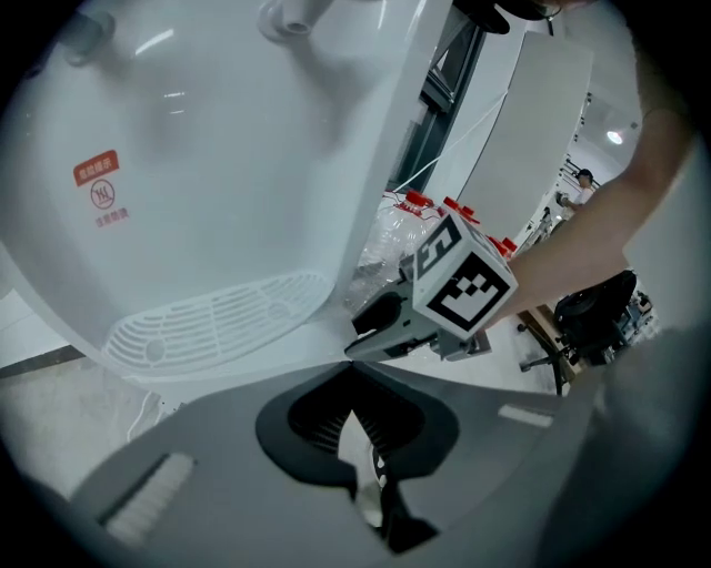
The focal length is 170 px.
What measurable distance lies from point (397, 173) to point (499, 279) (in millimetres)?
1264

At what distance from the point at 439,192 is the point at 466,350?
1103 mm

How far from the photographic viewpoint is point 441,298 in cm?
11.6

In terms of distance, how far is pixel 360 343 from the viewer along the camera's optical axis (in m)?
0.194

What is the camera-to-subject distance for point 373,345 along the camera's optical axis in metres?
0.178

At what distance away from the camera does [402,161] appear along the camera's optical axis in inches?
39.49

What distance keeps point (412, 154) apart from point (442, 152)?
8.22 inches

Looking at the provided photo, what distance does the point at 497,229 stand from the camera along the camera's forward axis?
0.734 m

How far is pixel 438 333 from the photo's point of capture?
0.145 metres

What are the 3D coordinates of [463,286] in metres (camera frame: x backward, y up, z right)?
(-0.108, -0.003, 0.082)

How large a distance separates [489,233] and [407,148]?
0.773 metres

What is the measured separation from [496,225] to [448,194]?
340 mm

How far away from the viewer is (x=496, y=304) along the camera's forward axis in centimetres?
10.7

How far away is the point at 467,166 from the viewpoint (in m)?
0.736

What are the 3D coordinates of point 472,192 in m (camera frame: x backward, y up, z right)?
(-0.770, 0.516, 0.696)

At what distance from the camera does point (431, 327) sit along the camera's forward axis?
0.471ft

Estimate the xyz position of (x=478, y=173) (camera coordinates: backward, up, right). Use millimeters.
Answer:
(-707, 610, 710)
